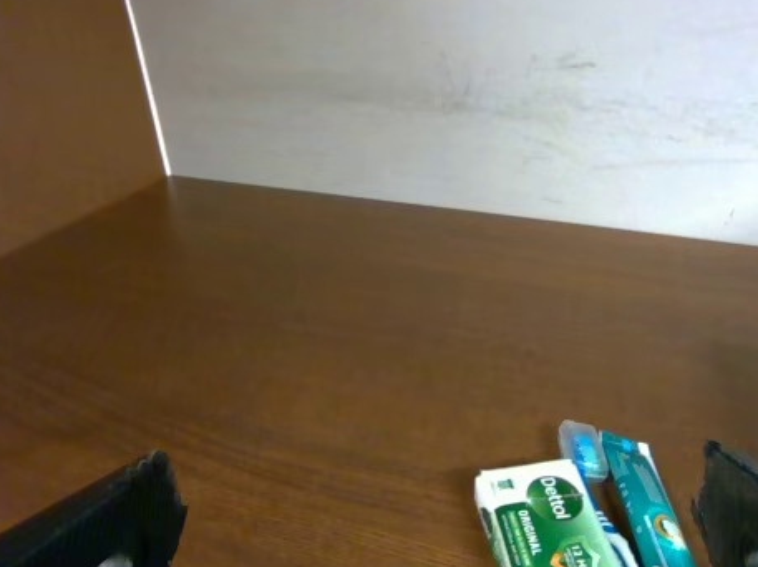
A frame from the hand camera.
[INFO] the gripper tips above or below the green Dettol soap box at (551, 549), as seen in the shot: above
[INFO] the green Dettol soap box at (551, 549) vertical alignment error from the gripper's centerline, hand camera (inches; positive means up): -5
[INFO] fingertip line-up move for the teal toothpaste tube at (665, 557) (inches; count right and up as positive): (4, -6)
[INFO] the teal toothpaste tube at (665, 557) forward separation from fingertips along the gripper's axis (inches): 4
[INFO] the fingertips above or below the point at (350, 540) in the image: above
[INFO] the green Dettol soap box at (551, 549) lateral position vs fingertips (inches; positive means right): 2
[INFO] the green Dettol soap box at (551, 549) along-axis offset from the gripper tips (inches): 4
